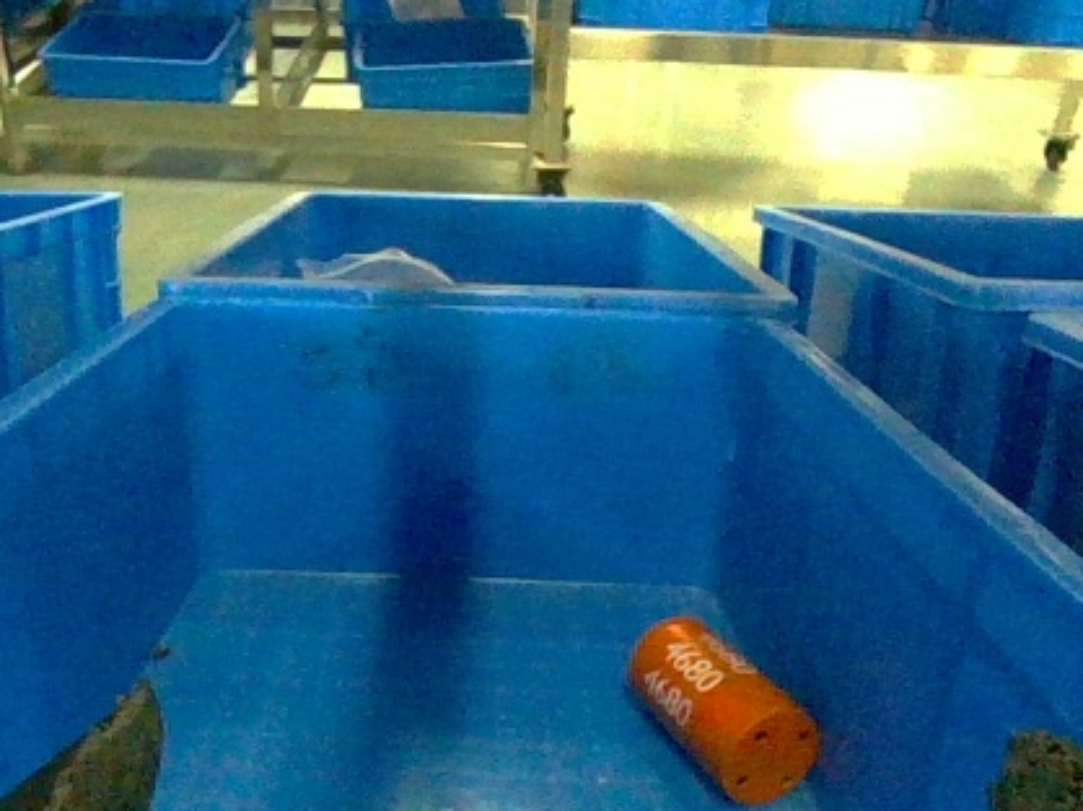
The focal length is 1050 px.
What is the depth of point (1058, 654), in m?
0.251
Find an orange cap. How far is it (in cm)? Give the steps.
Location: (726, 713)
Endpoints: (646, 633), (796, 783)
Size in pixels = √((796 − 646)² + (783 − 633)²) = 212 px
Real size ≈ 8.9 cm
Distance = focal length × real size ÷ size in pixels = 1050 × 8.9 ÷ 212 = 44.1 cm
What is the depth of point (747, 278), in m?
0.629
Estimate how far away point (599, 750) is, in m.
0.457
